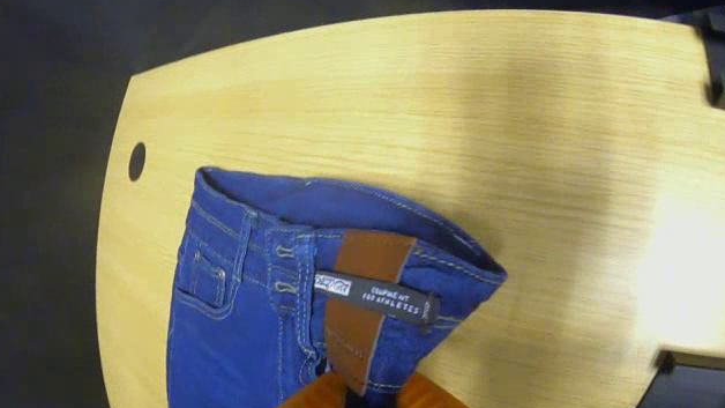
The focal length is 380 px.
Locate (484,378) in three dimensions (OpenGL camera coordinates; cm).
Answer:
(5.7, -9.3, -15.0)

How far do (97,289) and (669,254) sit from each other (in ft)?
2.186

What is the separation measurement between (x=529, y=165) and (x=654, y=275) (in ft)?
0.257

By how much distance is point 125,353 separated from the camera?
0.405m

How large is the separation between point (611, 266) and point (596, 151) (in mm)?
55

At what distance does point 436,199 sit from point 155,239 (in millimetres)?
318

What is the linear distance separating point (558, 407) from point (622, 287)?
0.069 metres

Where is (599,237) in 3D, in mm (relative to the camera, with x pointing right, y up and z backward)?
(98, -15, -130)

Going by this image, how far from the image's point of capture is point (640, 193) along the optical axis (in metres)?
0.121

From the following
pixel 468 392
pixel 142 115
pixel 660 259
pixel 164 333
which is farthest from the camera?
pixel 142 115

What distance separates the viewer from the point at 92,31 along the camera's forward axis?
14.44 inches

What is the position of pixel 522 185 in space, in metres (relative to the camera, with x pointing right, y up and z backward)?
(0.070, 0.009, -0.151)

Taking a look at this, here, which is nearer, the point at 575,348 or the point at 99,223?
the point at 575,348

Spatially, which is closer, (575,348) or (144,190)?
(575,348)

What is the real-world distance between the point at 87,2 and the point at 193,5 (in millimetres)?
170

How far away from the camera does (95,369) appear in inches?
18.00

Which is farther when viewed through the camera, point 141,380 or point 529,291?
point 141,380

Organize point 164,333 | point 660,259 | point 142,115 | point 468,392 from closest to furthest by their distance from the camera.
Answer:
point 660,259 → point 468,392 → point 164,333 → point 142,115

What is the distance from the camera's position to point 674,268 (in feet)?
0.360

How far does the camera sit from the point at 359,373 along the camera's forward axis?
11.2 centimetres

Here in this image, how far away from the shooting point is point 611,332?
12.1cm

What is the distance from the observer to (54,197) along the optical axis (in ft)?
1.267

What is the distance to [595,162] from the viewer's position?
133 millimetres
